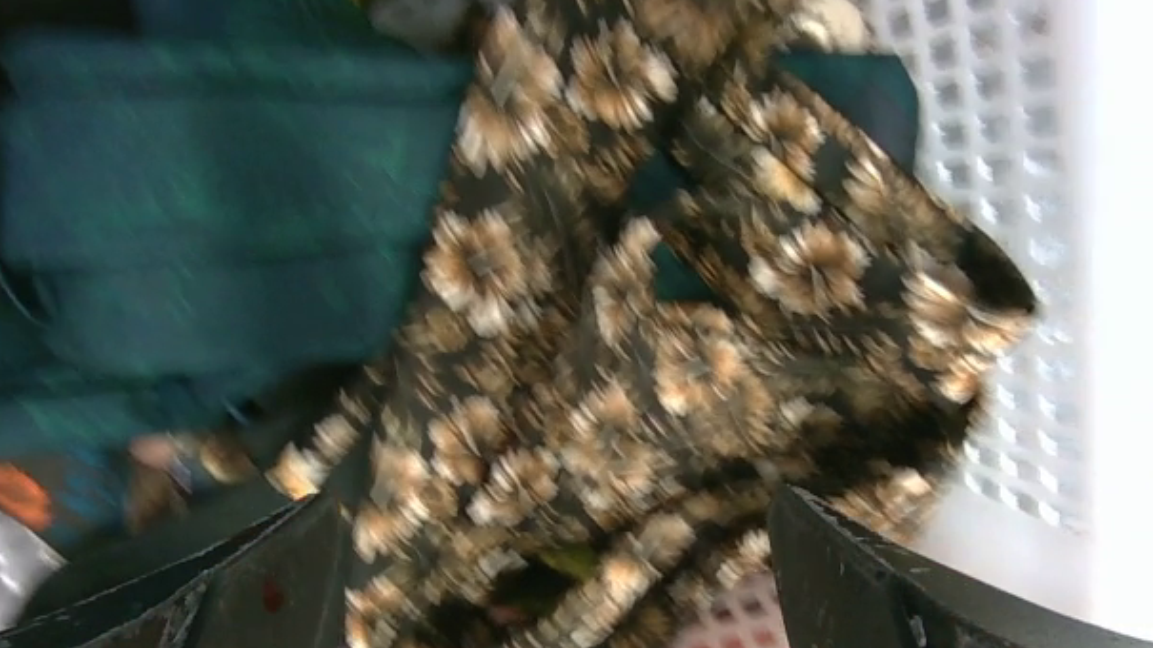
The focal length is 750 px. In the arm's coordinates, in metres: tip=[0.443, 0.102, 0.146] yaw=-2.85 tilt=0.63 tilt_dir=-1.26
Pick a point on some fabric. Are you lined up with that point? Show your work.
Fabric: pixel (547, 408)
Going straight down, the gripper lands at: (557, 447)
Error right in the image ≈ -0.002 m
Error up in the image ≈ 0.010 m
Image right, in the arm's axes = (cos(yaw), sin(yaw)) = (cos(-2.85), sin(-2.85)) = (-0.958, -0.287)
Image up, in the arm's axes = (-sin(yaw), cos(yaw)) = (0.287, -0.958)
Move = error right × image right + error up × image up = -0.002 × (-0.958, -0.287) + 0.010 × (0.287, -0.958) = (0.005, -0.009) m
New position = tip + move = (0.443, 0.102) + (0.005, -0.009) = (0.448, 0.093) m
Length of the move = √(0.005² + (-0.009)²) = 0.010 m
Lined up (within 0.02 m)? 0.010 < 0.02, so yes
